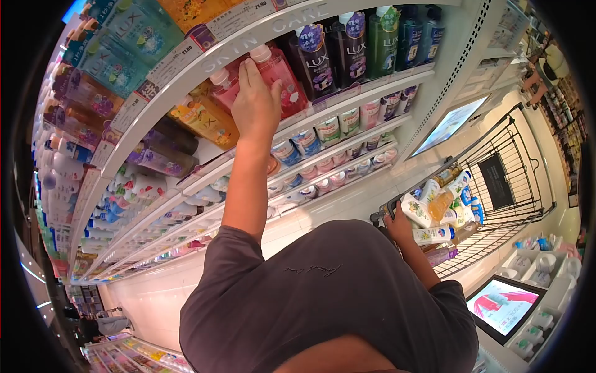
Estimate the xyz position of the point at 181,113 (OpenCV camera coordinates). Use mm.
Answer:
(-242, -141, 300)

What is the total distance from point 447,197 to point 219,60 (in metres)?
0.986

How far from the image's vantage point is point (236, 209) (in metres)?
0.329

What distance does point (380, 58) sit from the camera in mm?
366

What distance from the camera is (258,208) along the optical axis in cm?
34.3

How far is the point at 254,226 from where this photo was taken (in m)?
0.344

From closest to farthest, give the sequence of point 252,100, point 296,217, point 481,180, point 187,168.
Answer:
point 252,100 < point 187,168 < point 481,180 < point 296,217

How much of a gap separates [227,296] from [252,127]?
0.840 ft

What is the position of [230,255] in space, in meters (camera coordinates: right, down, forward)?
(-0.118, 0.114, 0.277)

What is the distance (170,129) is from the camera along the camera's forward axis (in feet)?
1.398

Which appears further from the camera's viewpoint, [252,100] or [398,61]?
[398,61]

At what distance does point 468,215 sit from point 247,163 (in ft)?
3.693

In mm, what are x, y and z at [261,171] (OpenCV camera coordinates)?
(-72, -23, 323)

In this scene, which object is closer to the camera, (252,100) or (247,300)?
(247,300)

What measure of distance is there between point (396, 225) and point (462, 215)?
1.990 ft

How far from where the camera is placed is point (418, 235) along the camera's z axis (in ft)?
2.156

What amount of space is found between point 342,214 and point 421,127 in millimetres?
872

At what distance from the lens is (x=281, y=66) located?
31.3 centimetres

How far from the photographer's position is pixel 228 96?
1.077 ft

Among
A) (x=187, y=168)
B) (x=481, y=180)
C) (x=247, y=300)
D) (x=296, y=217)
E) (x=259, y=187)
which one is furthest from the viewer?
(x=296, y=217)

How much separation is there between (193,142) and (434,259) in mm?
1002

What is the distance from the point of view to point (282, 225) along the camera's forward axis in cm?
151.4
